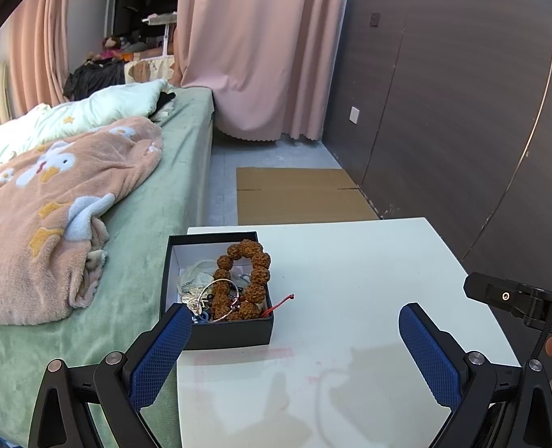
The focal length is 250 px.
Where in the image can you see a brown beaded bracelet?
[248, 278]

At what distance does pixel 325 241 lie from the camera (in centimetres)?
36.0

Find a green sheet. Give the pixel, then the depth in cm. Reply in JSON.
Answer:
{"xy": [151, 210], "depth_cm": 38.5}

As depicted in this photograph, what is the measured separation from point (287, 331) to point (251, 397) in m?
0.083

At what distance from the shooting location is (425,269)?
1.065ft

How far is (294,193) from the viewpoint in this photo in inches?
48.49

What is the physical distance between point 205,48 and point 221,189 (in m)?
0.858

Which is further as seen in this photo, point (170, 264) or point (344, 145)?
point (344, 145)

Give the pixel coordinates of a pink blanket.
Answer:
[50,214]

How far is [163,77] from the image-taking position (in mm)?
1283

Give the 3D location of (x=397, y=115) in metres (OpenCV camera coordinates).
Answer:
(0.519, -0.477, 0.911)

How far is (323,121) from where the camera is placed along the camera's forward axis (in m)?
1.624

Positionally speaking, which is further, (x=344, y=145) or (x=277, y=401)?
(x=344, y=145)

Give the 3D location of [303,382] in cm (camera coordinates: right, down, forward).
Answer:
(2.4, 15.3, 20.4)

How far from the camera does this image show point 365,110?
1165 mm

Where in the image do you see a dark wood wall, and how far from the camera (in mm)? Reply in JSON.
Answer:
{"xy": [473, 113], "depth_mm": 528}

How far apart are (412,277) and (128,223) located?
1.466ft

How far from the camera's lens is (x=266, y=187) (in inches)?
49.38

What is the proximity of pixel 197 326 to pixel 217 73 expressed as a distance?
59.41 inches

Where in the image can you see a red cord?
(282, 303)

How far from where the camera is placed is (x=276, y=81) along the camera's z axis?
1.310 meters

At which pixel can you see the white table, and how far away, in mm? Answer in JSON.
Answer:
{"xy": [353, 274], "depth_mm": 315}

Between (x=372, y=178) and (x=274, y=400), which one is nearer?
(x=274, y=400)
